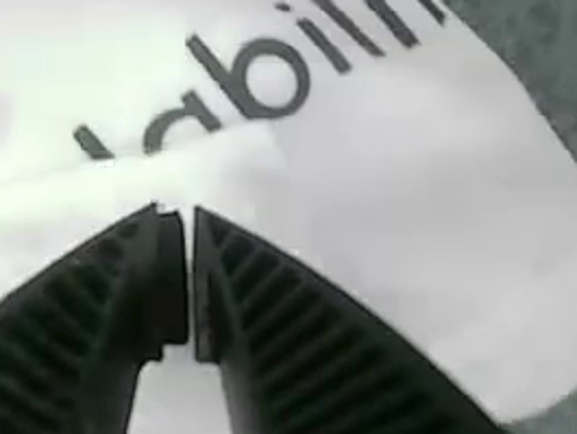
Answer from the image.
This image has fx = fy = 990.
Question: Estimate the distance from the camera to the surface at column 164, row 267.
[A] 7.8cm [B] 19.3cm [C] 12.3cm [D] 30.4cm
Answer: C

Question: Roughly how far is the surface at column 279, row 5 from the surface at column 475, row 345 in the actual scene?
[A] 12.9cm [B] 7.1cm
Answer: B

Question: Are the camera and the surface at column 432, row 400 more than 20cm apart?
[A] No [B] Yes
Answer: A

Question: What's the range from the camera to the surface at column 9, row 177?
[A] 23.9cm [B] 15.9cm
Answer: B

Question: Could you check if the surface at column 388, row 118 is closer to the camera than 28cm?
[A] No [B] Yes
Answer: B

